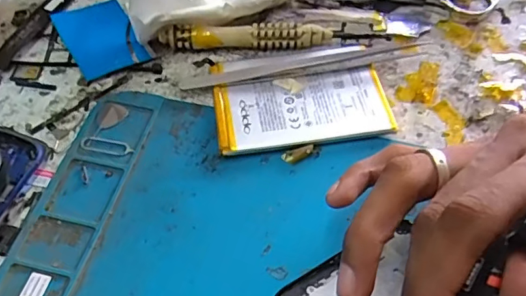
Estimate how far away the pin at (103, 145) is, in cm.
23.4
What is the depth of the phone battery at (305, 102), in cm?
24.7
